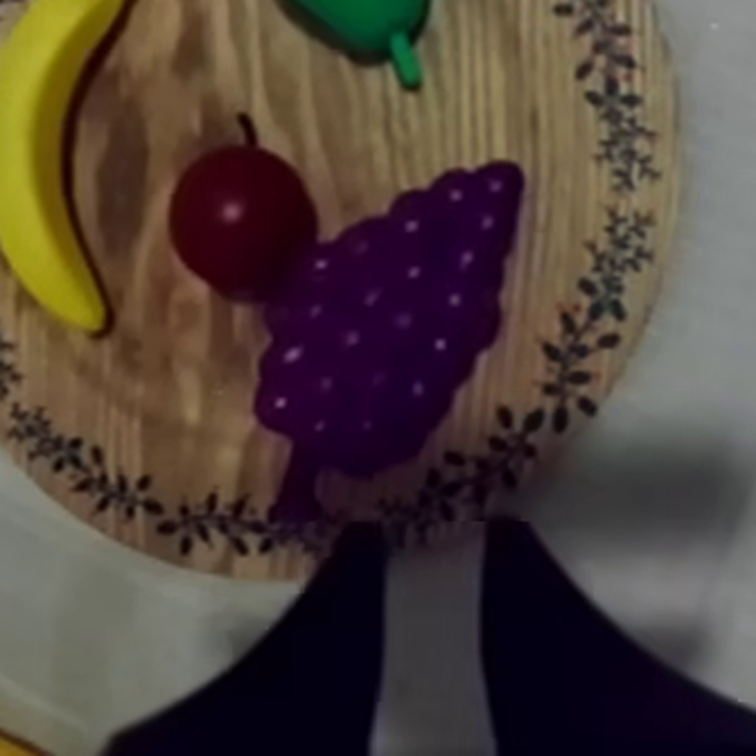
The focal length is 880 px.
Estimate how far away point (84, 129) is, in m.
0.35
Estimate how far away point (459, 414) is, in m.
0.32
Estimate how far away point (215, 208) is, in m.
0.29
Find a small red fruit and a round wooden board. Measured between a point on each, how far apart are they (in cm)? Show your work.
Small red fruit: pixel (242, 206), depth ≈ 28.8 cm
Round wooden board: pixel (116, 409), depth ≈ 34.8 cm
Offset across the image ≈ 9.9 cm
Depth offset = 34.8 - 28.8 = 6.0 cm
Straight-line distance = √(offset across the image² + depth offset²) = √(9.9² + 6.0²) = 11.6 cm
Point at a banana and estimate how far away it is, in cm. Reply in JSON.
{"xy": [62, 25], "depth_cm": 32.0}
